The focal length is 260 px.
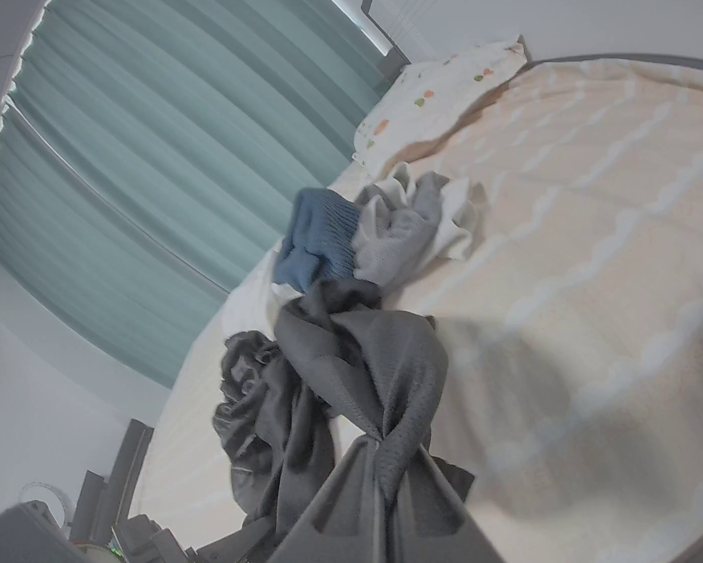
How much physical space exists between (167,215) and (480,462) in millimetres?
1924

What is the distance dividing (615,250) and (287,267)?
305 millimetres

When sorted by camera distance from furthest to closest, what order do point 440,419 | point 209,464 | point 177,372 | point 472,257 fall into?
point 177,372 > point 209,464 > point 472,257 > point 440,419

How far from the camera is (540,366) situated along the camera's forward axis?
5.10 inches

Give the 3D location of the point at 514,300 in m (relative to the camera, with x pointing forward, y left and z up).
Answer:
(0.172, -0.121, -0.013)

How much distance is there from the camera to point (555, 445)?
0.097 metres

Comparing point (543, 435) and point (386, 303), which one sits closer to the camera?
point (543, 435)

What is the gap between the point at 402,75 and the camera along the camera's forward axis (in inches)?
32.88

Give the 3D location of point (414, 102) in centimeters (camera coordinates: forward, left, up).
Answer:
(47.8, -12.3, 37.5)

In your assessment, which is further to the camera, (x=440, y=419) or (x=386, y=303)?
(x=386, y=303)

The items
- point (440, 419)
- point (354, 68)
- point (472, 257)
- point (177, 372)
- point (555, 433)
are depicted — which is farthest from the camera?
point (177, 372)

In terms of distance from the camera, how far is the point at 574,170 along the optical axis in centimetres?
19.0

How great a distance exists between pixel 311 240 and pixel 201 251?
1.683 m

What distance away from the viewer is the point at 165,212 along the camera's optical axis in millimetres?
1472

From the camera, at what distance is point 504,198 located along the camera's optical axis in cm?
24.5

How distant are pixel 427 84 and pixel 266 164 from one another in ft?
3.744

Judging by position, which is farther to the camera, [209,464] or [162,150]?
[162,150]

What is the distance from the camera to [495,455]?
4.63 inches

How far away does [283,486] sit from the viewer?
176mm

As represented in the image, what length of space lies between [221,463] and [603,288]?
0.545 m

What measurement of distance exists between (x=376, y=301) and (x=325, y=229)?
0.304 feet

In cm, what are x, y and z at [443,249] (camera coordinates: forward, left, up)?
(25.0, -9.1, 3.2)

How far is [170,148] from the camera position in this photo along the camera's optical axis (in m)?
1.269
